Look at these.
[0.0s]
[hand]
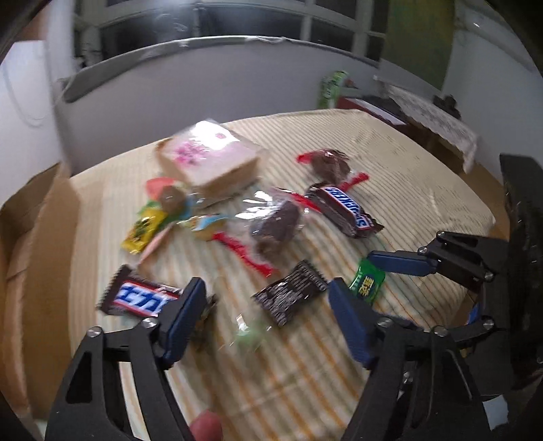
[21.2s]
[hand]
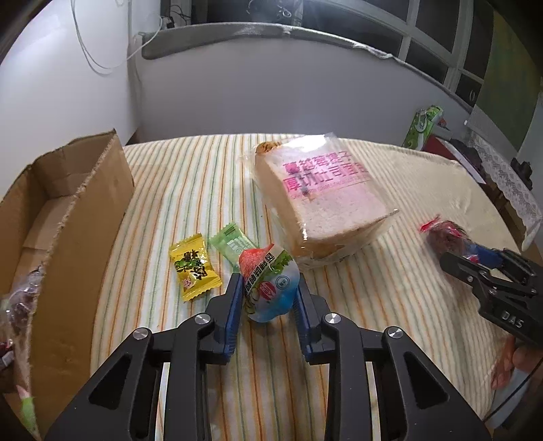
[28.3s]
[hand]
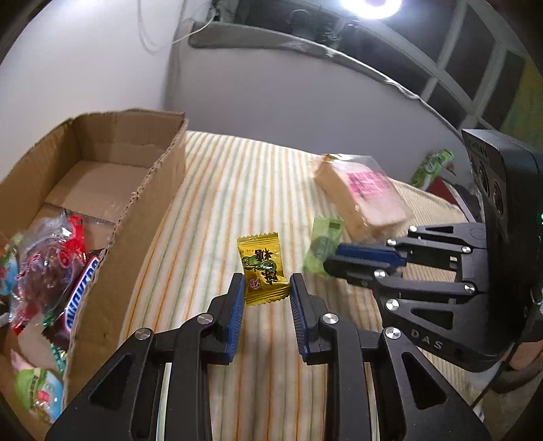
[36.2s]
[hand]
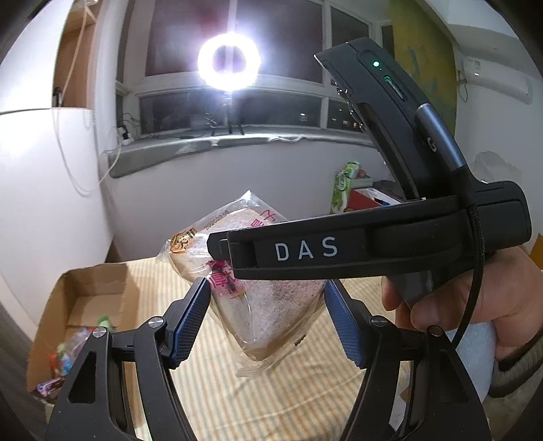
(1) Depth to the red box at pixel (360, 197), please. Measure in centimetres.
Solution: 95.0 cm
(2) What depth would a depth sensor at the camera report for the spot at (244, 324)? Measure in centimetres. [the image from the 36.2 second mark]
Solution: 10.8 cm
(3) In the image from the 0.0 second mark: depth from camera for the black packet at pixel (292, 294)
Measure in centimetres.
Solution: 13.8 cm
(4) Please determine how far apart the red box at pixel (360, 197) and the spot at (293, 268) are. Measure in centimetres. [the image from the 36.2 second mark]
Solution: 100.9 cm
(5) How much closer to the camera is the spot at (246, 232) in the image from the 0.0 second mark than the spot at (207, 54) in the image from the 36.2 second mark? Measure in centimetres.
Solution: 43.2 cm
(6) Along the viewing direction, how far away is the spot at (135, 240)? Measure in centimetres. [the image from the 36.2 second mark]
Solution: 77.4 cm
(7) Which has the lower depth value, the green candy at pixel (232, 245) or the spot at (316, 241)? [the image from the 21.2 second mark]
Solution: the spot at (316, 241)
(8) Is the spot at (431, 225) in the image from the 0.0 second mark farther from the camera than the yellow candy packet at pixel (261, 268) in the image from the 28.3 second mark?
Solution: yep
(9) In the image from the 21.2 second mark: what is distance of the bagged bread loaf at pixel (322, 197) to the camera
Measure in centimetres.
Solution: 14.5 cm
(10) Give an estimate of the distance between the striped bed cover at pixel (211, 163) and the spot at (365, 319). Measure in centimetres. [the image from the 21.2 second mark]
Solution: 20.2 cm
